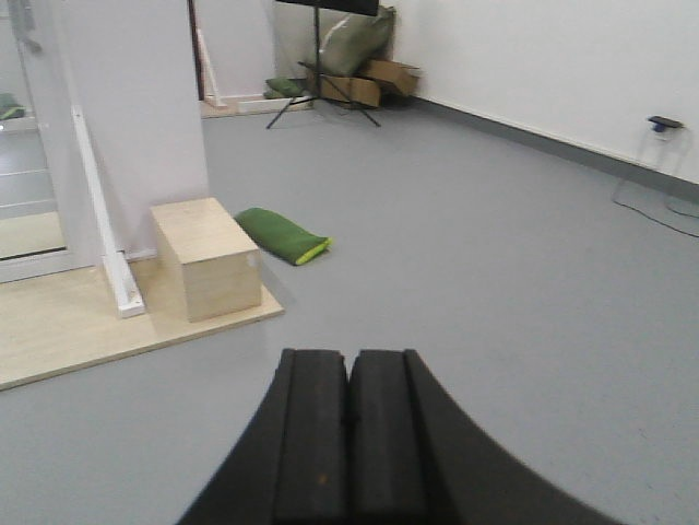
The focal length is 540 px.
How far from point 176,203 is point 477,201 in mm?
1459

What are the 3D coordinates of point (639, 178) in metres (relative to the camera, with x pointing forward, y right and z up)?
(2.942, 1.628, 0.346)

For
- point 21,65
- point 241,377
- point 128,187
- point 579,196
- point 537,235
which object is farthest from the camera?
point 579,196

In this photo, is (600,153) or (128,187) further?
(600,153)

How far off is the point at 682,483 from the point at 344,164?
2.33 metres

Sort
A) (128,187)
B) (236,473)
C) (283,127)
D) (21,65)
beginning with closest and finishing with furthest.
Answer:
(236,473), (21,65), (128,187), (283,127)

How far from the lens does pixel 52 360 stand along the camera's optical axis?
58.07 inches

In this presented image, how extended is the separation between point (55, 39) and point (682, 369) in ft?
6.88

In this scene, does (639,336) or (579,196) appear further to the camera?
(579,196)

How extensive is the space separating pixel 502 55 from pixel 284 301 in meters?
2.64

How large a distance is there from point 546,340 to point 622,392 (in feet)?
0.85

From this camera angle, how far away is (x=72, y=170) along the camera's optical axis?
1.82 m

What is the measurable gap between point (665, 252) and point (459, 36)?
2336mm

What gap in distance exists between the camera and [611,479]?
3.922 ft

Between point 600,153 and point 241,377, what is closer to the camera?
point 241,377

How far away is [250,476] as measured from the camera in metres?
0.09

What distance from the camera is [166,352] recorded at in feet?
5.05

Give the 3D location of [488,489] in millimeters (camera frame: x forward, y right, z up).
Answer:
(83, 23, -38)

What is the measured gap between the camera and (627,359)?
158.3 centimetres

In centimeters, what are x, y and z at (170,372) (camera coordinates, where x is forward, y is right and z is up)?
(146.3, -45.9, -35.1)

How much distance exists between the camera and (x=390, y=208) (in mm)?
2562

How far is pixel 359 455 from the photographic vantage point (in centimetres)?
10.1

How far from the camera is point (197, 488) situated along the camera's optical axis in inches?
44.67
